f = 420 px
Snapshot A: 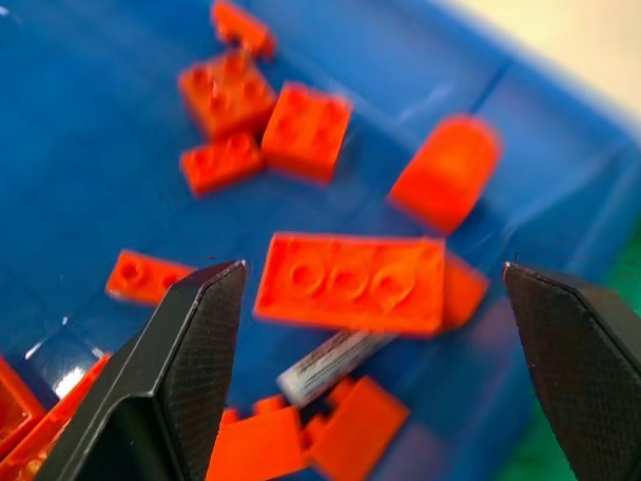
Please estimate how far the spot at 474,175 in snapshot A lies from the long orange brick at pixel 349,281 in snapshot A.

Approximately 2.7 in

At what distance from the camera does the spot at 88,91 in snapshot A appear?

Approximately 7.6 in

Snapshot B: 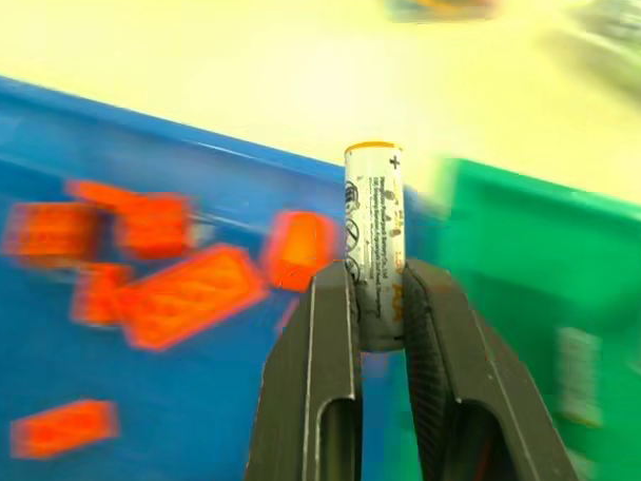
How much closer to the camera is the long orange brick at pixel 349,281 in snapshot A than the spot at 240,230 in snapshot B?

3.0 in

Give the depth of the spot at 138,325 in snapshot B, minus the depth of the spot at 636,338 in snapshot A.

5.3 in

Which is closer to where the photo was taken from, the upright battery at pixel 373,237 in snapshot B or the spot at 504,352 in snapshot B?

The spot at 504,352 in snapshot B

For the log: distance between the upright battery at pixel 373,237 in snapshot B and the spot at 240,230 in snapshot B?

Approximately 5.4 in

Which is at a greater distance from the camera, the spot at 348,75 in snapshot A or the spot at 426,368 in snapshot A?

The spot at 348,75 in snapshot A

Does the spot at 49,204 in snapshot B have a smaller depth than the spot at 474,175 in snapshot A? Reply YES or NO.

NO

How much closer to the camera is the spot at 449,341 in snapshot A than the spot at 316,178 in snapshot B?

2.1 in

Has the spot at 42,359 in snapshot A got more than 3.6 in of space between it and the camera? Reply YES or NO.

YES

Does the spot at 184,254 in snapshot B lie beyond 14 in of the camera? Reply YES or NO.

NO

